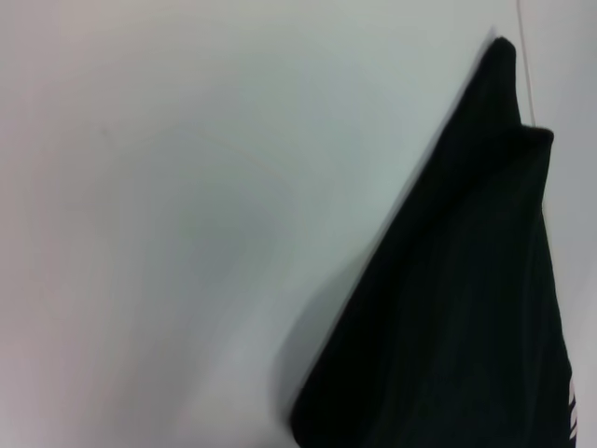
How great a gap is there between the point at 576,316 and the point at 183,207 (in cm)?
50.9

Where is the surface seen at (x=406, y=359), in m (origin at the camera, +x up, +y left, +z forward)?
(-0.047, -0.040, 0.203)

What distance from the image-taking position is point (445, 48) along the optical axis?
0.247 meters

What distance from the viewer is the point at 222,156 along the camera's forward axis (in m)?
0.144

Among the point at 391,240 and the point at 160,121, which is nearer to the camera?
the point at 160,121

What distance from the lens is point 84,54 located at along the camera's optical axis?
0.112m

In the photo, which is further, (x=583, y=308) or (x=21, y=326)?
(x=583, y=308)

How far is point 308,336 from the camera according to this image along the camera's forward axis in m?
0.183

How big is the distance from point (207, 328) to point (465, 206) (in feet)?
0.472

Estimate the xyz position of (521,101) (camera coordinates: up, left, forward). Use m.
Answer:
(0.074, -0.135, 0.337)

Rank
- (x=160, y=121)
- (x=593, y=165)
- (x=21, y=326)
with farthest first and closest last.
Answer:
1. (x=593, y=165)
2. (x=160, y=121)
3. (x=21, y=326)

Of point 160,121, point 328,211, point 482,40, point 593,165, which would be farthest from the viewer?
point 593,165

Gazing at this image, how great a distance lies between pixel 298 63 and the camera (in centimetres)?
16.6

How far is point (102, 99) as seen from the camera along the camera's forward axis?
0.379 feet

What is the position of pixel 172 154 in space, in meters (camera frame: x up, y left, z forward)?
(0.017, 0.028, 0.131)

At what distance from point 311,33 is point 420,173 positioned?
0.299ft

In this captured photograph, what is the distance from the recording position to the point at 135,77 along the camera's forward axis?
12.1cm

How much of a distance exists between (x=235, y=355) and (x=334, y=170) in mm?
69

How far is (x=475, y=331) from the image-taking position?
0.843ft

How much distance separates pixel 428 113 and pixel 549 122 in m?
0.193

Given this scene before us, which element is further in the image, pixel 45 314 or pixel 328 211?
pixel 328 211

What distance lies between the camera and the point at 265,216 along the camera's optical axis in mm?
160
